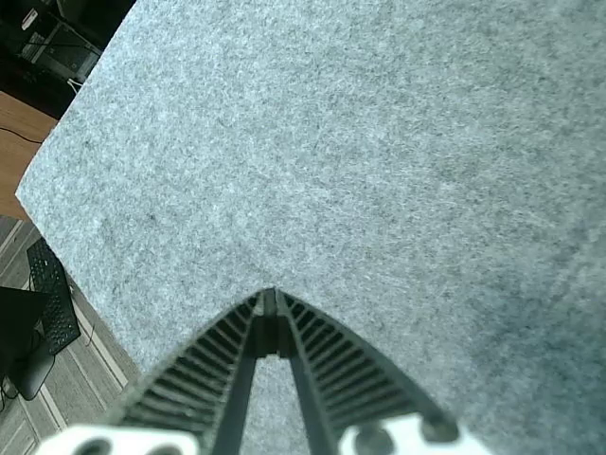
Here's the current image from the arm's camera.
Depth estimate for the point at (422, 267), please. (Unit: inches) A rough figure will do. 8 inches
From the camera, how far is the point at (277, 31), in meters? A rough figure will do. 0.29 meters
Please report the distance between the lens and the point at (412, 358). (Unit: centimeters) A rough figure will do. 20 centimeters
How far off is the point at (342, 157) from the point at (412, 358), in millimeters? 113 millimeters
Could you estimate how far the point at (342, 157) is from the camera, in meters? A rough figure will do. 0.24 meters
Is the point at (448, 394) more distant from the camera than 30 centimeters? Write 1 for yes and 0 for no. 0
